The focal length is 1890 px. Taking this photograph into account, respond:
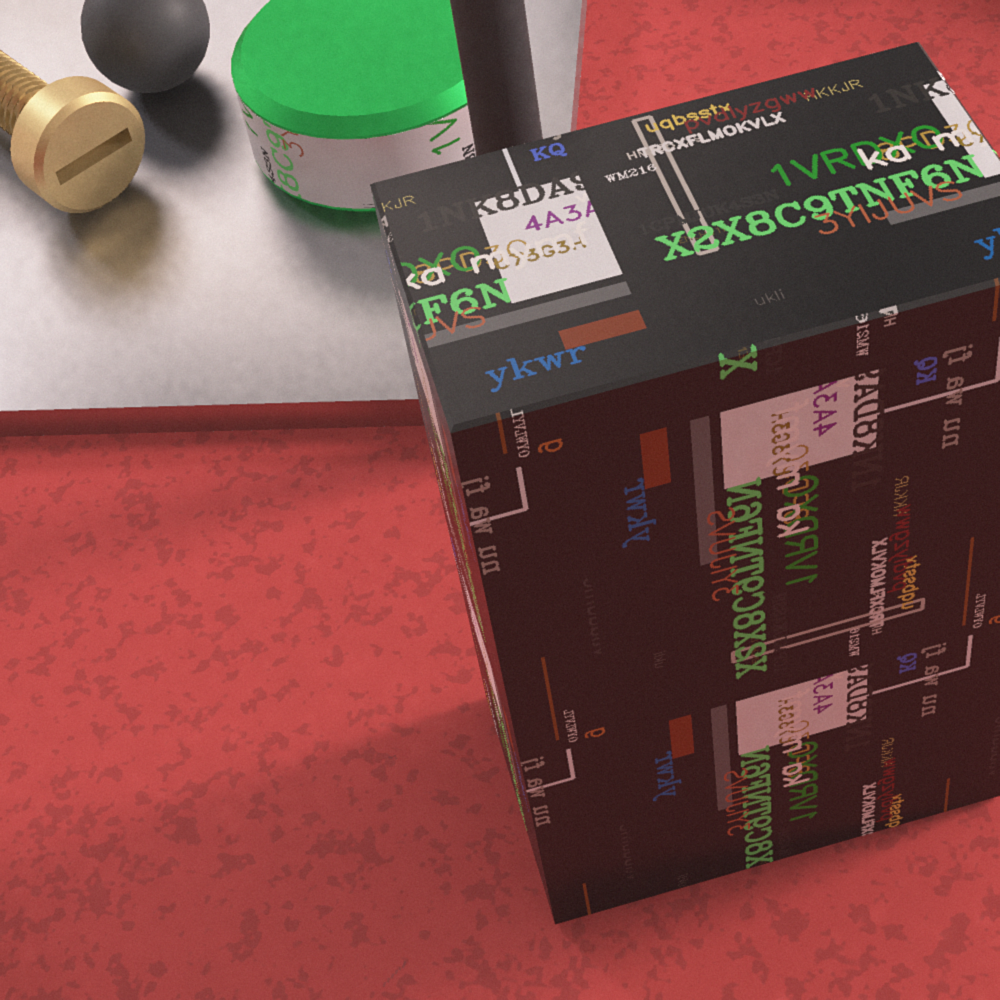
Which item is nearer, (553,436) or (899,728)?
(553,436)

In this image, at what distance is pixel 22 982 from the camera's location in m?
0.41

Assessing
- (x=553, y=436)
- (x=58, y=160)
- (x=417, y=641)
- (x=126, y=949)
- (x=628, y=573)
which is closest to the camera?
(x=553, y=436)

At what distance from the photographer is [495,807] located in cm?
42.6

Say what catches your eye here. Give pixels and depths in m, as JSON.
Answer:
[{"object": "box", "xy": [721, 466], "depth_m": 0.309}]

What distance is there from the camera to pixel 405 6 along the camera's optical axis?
1.820ft

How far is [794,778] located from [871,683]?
3.1 cm

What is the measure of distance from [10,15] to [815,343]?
0.43m

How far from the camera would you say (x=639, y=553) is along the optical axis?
32.0 centimetres

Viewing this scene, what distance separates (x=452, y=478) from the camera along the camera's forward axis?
1.050 feet

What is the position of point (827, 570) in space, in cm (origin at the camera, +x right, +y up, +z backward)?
(5.8, -1.3, -33.6)

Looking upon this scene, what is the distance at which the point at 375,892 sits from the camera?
41.6cm

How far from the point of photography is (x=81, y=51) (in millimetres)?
622

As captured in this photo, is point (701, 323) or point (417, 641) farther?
point (417, 641)

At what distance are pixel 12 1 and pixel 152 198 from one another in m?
0.13

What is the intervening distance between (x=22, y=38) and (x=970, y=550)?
0.41 m

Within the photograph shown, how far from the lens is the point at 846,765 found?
0.39 m

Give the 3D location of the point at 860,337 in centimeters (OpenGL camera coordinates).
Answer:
(5.6, 2.5, -29.5)
